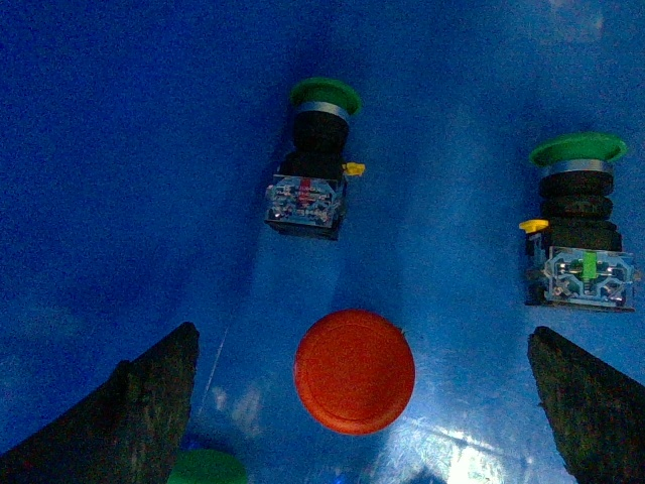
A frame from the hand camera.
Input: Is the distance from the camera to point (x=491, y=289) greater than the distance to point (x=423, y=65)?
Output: No
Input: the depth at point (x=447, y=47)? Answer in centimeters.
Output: 23.8 centimeters
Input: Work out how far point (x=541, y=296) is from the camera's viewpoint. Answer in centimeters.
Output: 18.3 centimeters
